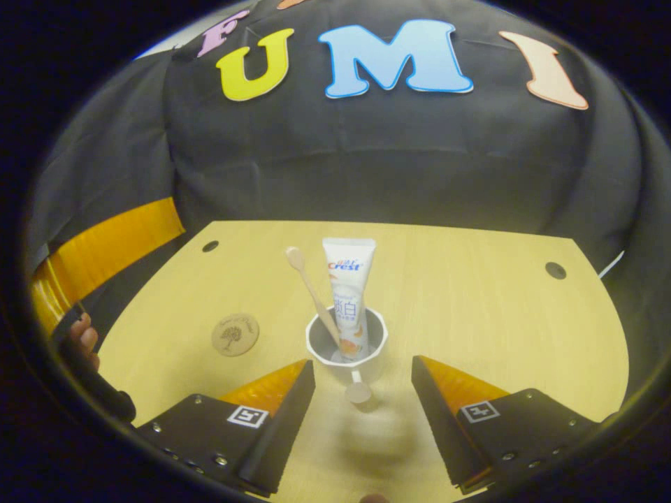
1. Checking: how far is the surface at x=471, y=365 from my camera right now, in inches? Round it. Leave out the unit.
9
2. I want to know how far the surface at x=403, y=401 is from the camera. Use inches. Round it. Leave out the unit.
8
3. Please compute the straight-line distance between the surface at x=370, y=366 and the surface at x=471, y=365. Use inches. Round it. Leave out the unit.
6
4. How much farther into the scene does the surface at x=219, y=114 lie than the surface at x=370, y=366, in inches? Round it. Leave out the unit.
16
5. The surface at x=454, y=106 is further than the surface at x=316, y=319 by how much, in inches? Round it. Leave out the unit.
5
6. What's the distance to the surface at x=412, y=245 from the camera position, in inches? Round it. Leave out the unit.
19
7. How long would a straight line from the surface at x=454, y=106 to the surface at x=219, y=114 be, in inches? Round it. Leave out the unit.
30
